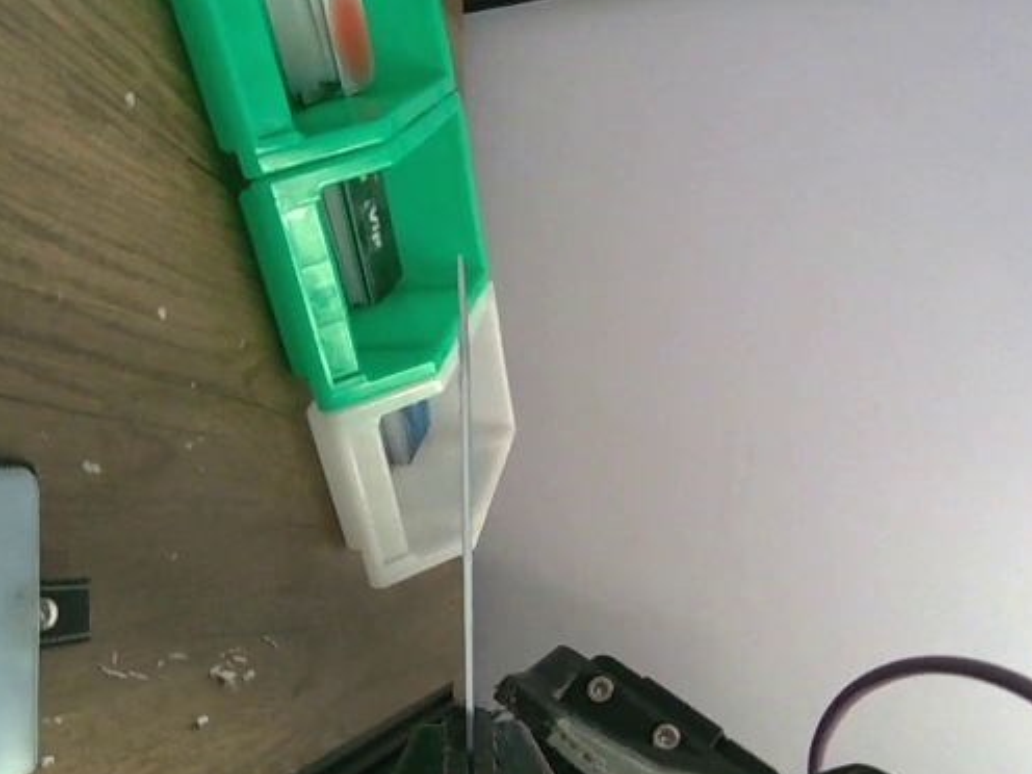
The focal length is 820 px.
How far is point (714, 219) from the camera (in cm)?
76.7
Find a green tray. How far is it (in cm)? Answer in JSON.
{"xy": [358, 354], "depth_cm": 45.2}
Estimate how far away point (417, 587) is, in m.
0.633
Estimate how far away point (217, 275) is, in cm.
38.4
